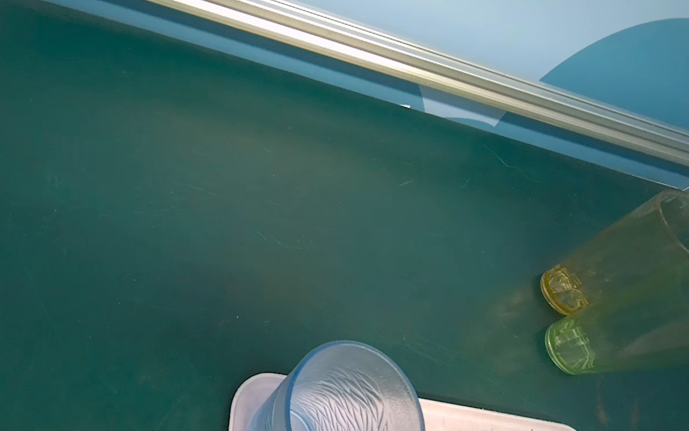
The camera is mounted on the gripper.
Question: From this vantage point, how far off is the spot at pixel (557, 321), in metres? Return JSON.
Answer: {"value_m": 0.527}

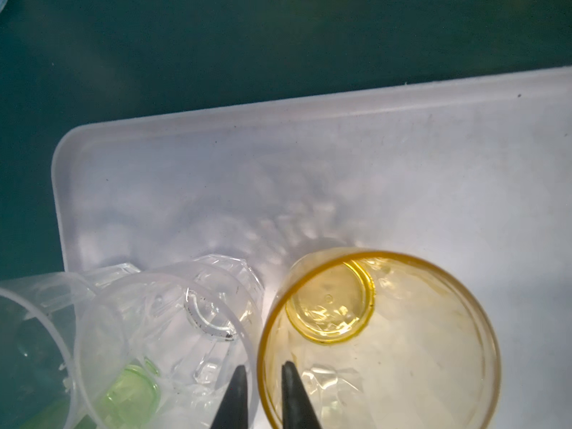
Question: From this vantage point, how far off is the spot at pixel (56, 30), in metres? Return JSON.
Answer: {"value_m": 0.179}

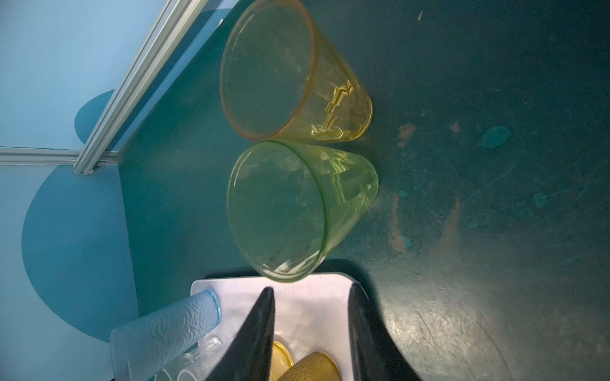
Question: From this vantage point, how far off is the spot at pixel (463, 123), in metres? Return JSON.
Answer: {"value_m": 0.191}

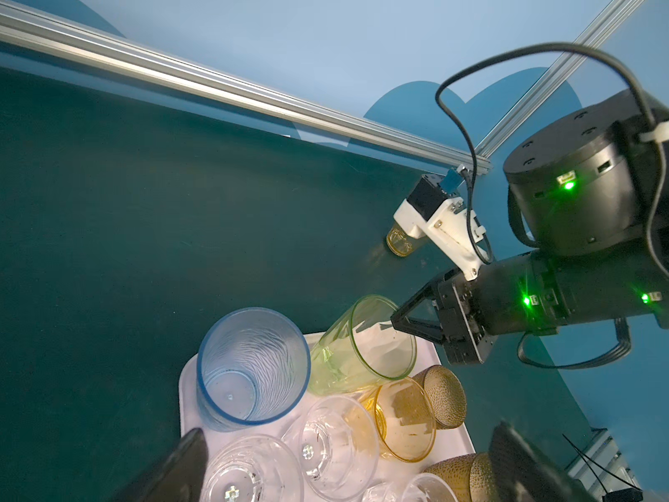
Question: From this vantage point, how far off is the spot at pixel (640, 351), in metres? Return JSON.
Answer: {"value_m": 0.523}

